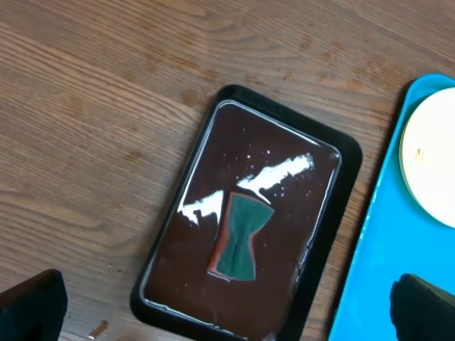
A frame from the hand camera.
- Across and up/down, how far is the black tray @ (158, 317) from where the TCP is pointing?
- Left 7.8 centimetres, down 23.8 centimetres
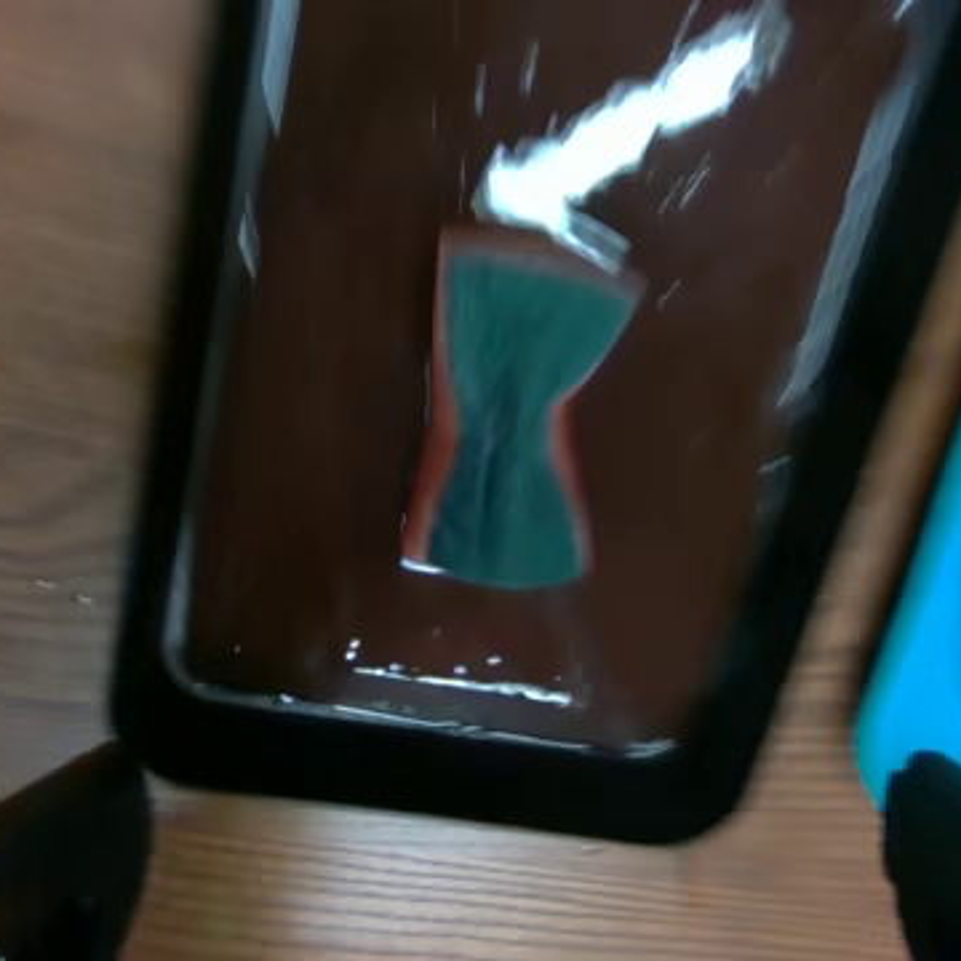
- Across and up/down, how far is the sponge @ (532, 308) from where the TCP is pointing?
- Right 0.4 centimetres, up 1.2 centimetres
